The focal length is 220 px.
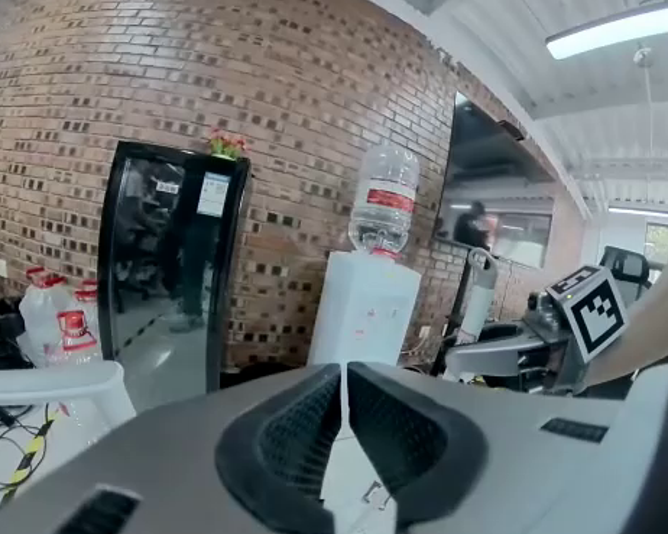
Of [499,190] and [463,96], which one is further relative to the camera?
[499,190]

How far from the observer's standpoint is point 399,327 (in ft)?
2.887

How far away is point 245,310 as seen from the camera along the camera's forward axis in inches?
41.89

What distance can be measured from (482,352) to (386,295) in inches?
24.78

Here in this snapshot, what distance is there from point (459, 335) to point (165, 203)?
2.297ft

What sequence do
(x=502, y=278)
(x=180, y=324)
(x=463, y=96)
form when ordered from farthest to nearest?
1. (x=502, y=278)
2. (x=463, y=96)
3. (x=180, y=324)

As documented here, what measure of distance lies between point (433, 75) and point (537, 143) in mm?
1870

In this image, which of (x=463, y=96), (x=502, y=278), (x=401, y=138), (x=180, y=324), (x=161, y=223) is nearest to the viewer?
(x=161, y=223)

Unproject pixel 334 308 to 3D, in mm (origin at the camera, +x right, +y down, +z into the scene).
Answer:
(2, 171, 886)

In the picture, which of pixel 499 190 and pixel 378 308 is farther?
pixel 499 190

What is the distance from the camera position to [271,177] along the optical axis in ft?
3.170

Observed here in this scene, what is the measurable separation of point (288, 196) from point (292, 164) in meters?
0.158

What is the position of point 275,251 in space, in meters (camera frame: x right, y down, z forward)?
(-0.286, -0.076, 1.051)

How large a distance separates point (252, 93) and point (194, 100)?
0.277 metres

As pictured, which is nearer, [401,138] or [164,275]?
[164,275]

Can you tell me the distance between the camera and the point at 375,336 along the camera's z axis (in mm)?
859

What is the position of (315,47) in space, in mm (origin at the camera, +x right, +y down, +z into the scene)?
(-116, -1190, 861)

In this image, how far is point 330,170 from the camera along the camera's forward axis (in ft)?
3.463

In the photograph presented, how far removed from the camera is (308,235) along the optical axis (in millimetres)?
1090

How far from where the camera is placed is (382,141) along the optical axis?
111.8 cm

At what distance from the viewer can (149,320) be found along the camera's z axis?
0.541m

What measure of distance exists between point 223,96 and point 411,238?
130.0 centimetres

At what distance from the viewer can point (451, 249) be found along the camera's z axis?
1485 mm
